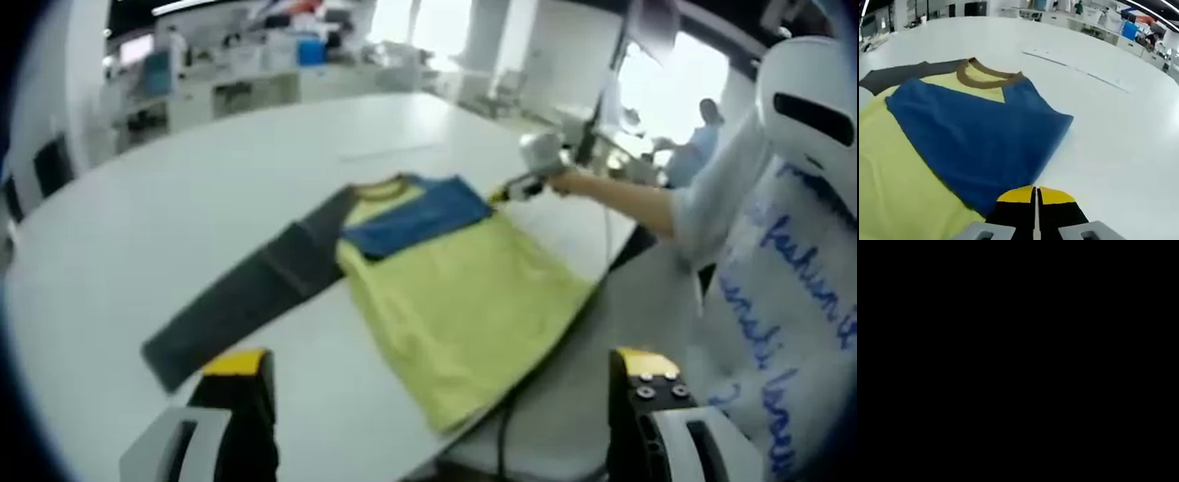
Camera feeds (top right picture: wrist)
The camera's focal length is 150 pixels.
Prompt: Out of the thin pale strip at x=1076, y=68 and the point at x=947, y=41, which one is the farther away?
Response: The point at x=947, y=41

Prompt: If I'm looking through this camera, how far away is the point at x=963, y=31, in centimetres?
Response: 55.7 centimetres

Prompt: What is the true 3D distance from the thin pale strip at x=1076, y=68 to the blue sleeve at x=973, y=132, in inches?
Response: 10.9 inches

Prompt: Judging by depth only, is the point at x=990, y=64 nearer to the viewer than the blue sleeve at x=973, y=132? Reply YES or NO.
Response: NO

